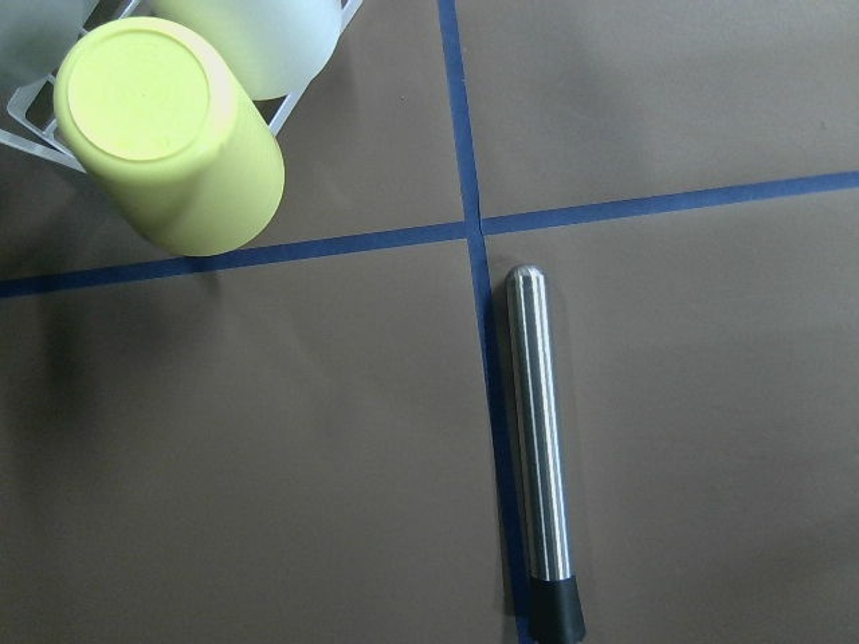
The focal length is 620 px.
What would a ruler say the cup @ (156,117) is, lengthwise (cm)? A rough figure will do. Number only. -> 10
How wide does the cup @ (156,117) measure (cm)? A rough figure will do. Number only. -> 6
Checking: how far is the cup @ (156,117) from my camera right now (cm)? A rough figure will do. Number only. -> 20
